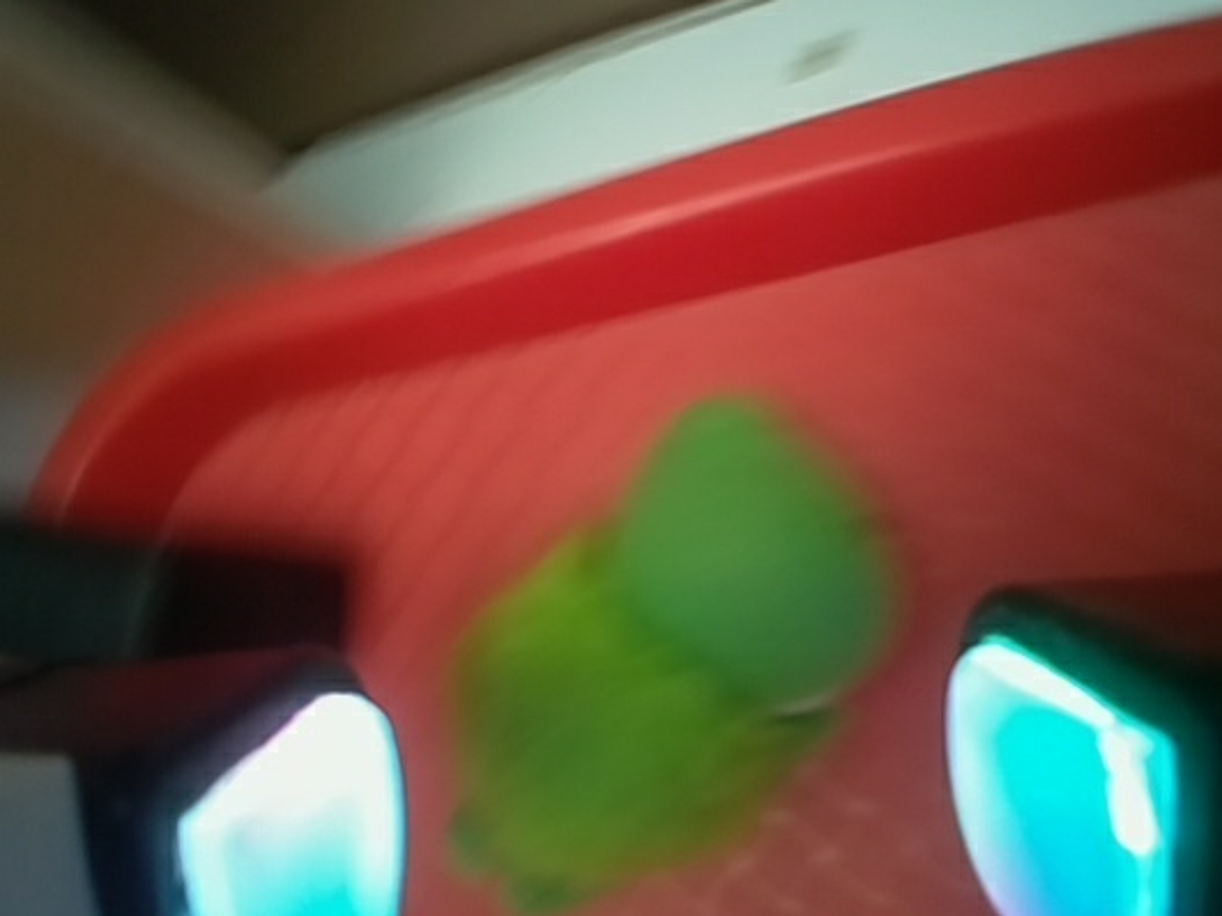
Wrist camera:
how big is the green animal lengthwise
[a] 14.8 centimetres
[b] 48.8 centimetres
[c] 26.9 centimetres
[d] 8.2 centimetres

[d]

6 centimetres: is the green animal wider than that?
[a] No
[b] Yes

[a]

